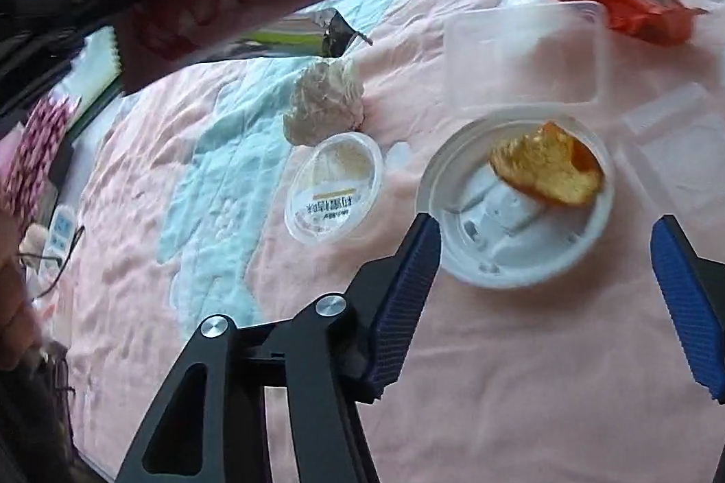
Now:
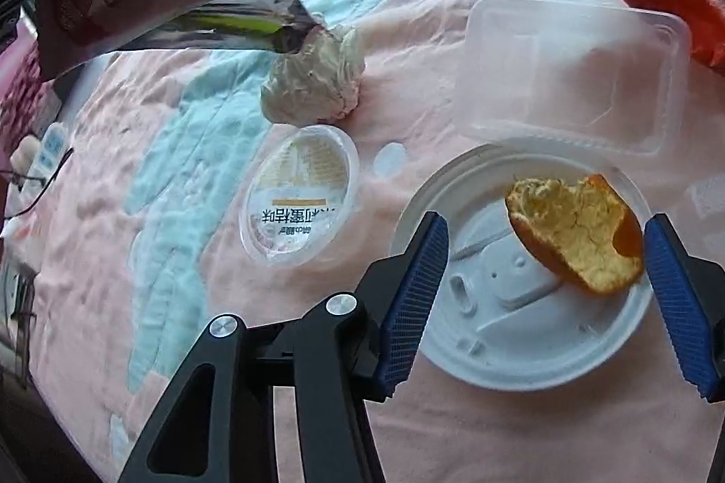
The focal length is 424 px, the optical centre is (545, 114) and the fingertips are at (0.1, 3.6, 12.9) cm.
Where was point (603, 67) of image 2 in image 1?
[549, 51]
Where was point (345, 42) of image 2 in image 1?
[346, 70]
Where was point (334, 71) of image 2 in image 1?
[342, 93]
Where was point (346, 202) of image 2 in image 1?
[374, 184]
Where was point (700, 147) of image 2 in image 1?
[633, 92]
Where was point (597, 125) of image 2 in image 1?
[554, 93]
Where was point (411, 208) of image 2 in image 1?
[423, 185]
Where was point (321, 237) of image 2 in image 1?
[357, 216]
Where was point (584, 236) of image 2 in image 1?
[556, 168]
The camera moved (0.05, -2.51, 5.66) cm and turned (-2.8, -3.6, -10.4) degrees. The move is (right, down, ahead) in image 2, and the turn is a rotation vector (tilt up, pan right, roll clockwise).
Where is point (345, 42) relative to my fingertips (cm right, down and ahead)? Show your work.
In image 1: (346, 70)
Lens distortion: large, but it mostly cancels out here
Corrected for the turn = (346, 70) rotated by (2.8, 3.6, 10.4) degrees = (389, 18)
Disparity in x = 389 - 345 = 44 px
Pixels from centre = 389 - 545 = -156 px
Depth = (focal length * move right - pixels from centre * move ahead) / disparity = (424 * 0.05 - (-156) * 5.66) / 44 = (21.2 - (-882.96)) / 44 = 904.16 / 44 = 20.5 cm
Right of the camera ~ -10.7 cm
Down from the camera ~ -3.9 cm
From the fingertips = (right, down, depth) - fingertips = (-10.7, -3.9, 20.5) - (0.1, 3.6, 12.9) = (-10.8, -7.5, 7.6) cm
Between the fingers? no
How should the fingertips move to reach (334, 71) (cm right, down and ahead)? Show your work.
In image 1: (342, 93)
Lens distortion: large, but it mostly cancels out here
Corrected for the turn = (342, 93) rotated by (2.8, 3.6, 10.4) degrees = (381, 40)
Disparity in x = 381 - 334 = 47 px
Pixels from centre = 381 - 545 = -164 px
Depth = (focal length * move right - pixels from centre * move ahead) / disparity = (424 * 0.05 - (-164) * 5.66) / 47 = (21.2 - (-928.24)) / 47 = 949.44 / 47 = 20.2 cm
Right of the camera ~ -11.1 cm
Down from the camera ~ -2.3 cm
From the fingertips = (right, down, depth) - fingertips = (-11.1, -2.3, 20.2) - (0.1, 3.6, 12.9) = (-11.2, -5.9, 7.3) cm
Between the fingers? no
